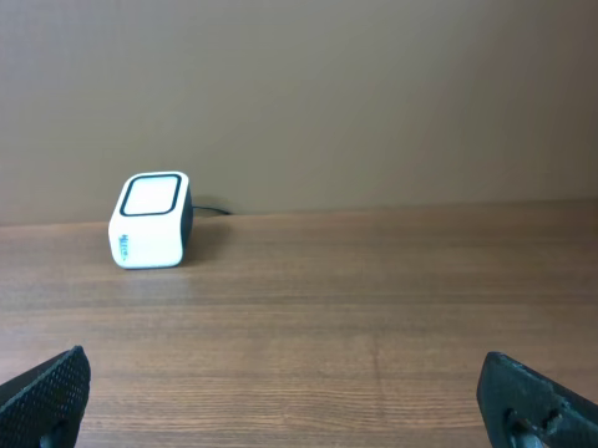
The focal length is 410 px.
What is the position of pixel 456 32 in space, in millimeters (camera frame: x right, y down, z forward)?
(209, -254, 541)

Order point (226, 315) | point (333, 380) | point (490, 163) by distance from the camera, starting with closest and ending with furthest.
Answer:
point (333, 380) < point (226, 315) < point (490, 163)

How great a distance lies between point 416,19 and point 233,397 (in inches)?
19.83

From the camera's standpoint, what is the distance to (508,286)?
443mm

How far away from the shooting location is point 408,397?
0.32 meters

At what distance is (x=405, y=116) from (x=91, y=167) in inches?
18.85

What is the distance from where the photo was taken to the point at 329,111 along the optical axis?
58.2cm

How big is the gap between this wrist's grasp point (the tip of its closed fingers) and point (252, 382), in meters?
0.26

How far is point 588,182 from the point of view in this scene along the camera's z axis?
0.64m

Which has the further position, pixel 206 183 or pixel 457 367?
pixel 206 183

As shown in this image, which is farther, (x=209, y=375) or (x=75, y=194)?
(x=75, y=194)

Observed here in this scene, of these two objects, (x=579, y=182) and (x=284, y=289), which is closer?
(x=284, y=289)

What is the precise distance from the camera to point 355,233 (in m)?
0.57

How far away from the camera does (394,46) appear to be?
0.55 meters

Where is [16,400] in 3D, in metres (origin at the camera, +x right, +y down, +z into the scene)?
(-0.050, 0.031, 0.069)

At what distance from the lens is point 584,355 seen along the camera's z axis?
0.35 m

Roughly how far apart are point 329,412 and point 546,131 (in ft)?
1.74

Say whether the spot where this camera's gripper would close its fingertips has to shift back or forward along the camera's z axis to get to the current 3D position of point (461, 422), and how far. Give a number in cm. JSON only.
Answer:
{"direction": "forward", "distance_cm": 19.9}

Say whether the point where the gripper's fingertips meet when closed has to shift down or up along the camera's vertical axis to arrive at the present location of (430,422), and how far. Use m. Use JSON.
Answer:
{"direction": "down", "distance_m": 0.109}

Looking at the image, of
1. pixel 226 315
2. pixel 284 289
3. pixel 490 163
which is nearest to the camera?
pixel 226 315

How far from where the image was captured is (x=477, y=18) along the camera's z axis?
1.752 feet

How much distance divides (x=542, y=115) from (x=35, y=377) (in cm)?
68.0

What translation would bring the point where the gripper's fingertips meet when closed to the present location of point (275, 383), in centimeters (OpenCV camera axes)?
(-1.5, 9.7, 23.6)

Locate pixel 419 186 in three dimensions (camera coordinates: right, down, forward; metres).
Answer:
(0.186, -0.059, 0.635)

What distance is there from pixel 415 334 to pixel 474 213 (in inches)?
11.98

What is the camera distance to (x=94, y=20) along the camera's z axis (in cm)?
52.1

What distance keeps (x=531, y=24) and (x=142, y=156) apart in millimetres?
571
